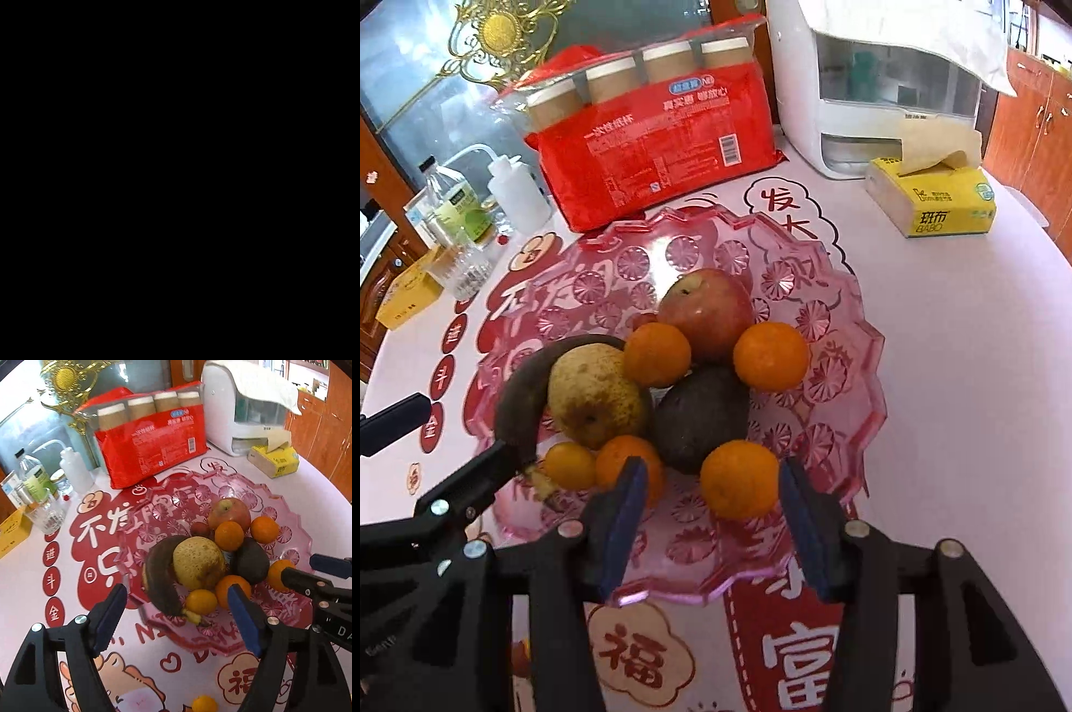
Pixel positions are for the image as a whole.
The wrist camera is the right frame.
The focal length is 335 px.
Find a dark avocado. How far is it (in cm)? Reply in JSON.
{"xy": [700, 419], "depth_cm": 18.2}
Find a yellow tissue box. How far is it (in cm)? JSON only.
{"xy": [931, 203], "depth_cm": 24.5}
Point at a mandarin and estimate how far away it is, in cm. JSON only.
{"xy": [740, 479], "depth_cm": 14.9}
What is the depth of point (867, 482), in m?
0.20
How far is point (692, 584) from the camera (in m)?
0.13
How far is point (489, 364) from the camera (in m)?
0.21
